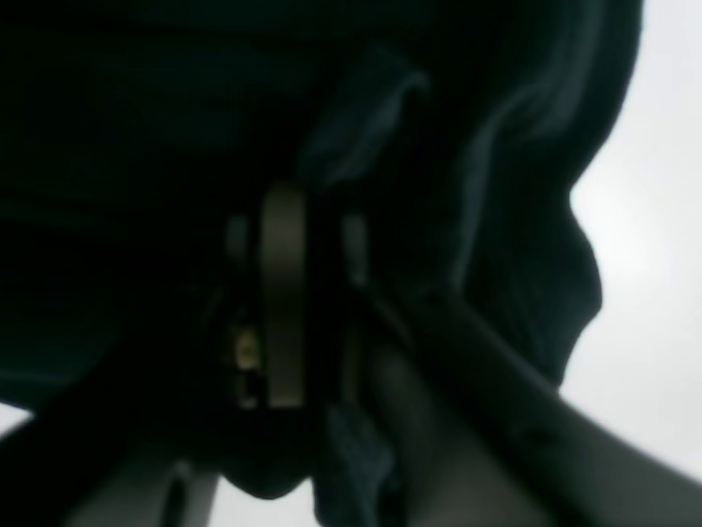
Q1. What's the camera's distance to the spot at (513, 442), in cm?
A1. 5.8 cm

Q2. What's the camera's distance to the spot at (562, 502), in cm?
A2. 5.1 cm

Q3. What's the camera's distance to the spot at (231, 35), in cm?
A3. 12.6 cm

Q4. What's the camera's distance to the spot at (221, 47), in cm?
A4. 12.5 cm

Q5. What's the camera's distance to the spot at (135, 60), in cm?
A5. 12.5 cm

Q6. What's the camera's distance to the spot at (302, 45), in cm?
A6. 12.7 cm

